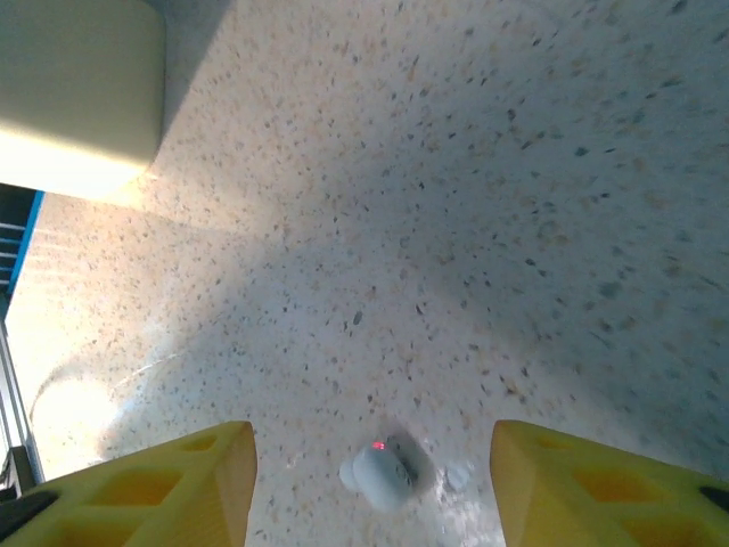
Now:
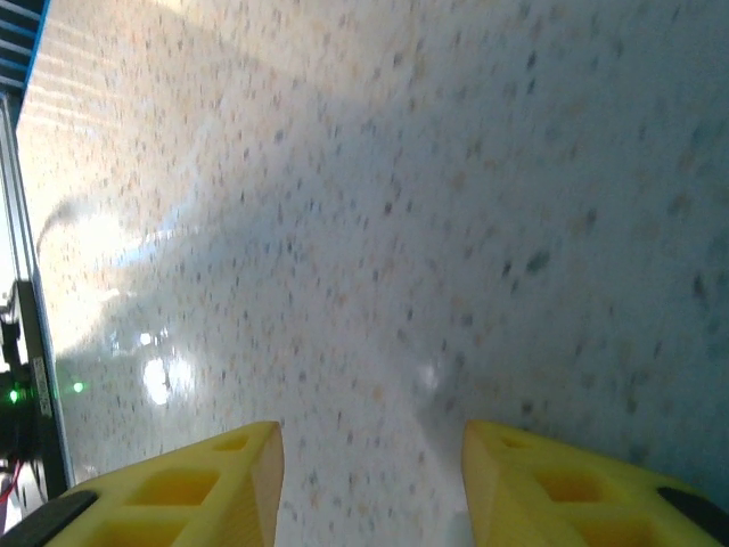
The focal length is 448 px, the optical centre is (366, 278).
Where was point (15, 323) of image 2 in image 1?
[11, 487]
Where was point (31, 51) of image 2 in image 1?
[16, 255]
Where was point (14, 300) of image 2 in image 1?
[9, 467]
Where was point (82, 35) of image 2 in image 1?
[67, 238]
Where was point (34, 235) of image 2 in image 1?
[26, 403]
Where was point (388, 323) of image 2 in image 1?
[297, 376]
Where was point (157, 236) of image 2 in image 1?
[142, 370]
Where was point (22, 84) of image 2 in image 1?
[8, 282]
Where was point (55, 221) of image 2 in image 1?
[48, 386]
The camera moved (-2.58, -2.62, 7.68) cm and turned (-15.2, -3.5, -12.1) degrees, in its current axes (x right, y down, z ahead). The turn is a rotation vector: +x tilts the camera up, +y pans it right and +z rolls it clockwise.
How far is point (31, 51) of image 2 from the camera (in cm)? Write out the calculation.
Same point in image 1: (16, 255)
Lens distortion: small
Corrected for the turn = (16, 255) rotated by (15.2, 3.5, 12.1) degrees = (60, 62)
Disparity in x = 60 - 31 = 29 px
Pixels from centre = 60 - 366 = -306 px
Depth = (focal length * move right - pixels from centre * move ahead) / disparity = (448 * (-2.58) - (-306) * 7.68) / 29 = (-1155.84 - (-2350.08)) / 29 = 1194.24 / 29 = 41.2 cm
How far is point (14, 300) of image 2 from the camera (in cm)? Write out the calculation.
Same point in image 1: (9, 467)
Lens distortion: small
Corrected for the turn = (9, 467) rotated by (15.2, 3.5, 12.1) degrees = (51, 267)
Disparity in x = 51 - 14 = 37 px
Pixels from centre = 51 - 366 = -315 px
Depth = (focal length * move right - pixels from centre * move ahead) / disparity = (448 * (-2.58) - (-315) * 7.68) / 37 = (-1155.84 - (-2419.2)) / 37 = 1263.36 / 37 = 34.1 cm
